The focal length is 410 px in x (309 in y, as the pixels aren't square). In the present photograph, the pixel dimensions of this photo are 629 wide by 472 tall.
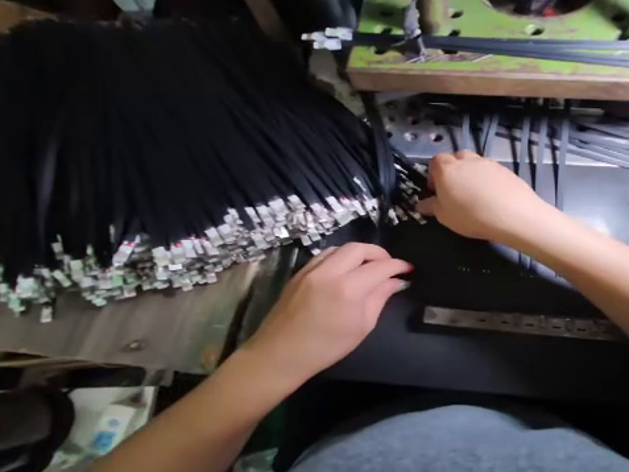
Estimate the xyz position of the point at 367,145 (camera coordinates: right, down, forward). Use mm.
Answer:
(48, -108, 365)

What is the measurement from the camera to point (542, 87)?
0.826ft

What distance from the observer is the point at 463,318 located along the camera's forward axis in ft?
0.979

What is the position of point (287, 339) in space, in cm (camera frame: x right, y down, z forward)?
(-1.4, 8.6, 27.8)

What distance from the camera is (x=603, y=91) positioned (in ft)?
0.779

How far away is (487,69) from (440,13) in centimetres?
5.8

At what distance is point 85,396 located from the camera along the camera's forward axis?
3.030 ft

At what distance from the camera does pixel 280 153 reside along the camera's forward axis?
345 millimetres

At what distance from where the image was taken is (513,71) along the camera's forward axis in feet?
0.808

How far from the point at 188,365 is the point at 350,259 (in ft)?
0.565

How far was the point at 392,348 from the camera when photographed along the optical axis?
32.5 centimetres

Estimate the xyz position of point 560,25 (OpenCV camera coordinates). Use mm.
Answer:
(174, -202, 250)

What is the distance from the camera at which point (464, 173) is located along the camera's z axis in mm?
272

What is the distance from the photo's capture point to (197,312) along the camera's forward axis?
376 mm
